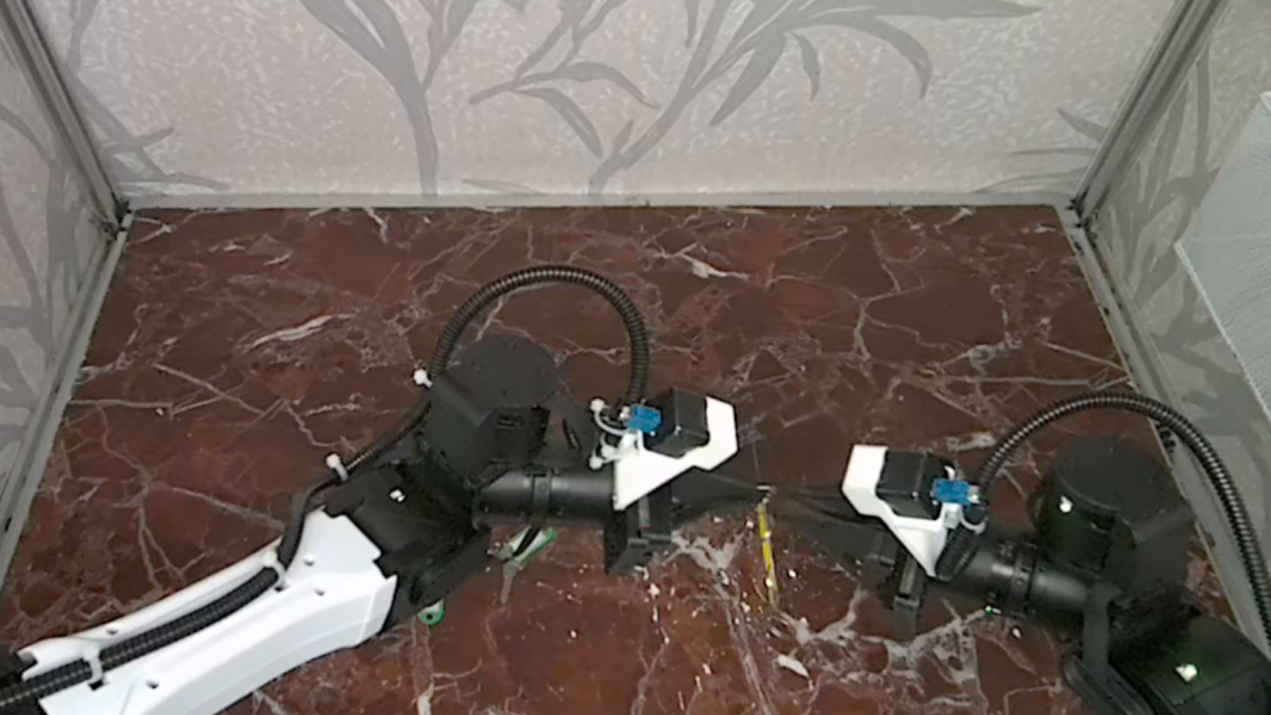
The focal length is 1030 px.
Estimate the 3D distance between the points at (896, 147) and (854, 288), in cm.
19.6
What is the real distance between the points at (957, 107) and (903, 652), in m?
0.625
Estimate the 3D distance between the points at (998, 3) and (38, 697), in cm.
105.3
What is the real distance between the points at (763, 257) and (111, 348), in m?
0.727
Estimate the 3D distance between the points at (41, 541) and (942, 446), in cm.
87.1
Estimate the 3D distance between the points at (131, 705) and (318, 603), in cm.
10.4
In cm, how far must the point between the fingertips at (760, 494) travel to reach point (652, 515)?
9.4
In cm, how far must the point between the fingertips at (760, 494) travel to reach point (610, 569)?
11.1
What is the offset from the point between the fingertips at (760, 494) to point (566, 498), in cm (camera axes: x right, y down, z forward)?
-12.7, -0.6, -4.3
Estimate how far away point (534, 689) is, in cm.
87.8
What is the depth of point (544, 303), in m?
1.154
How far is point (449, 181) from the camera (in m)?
1.262
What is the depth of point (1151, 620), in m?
0.574
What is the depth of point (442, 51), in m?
1.118
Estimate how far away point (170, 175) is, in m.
1.246
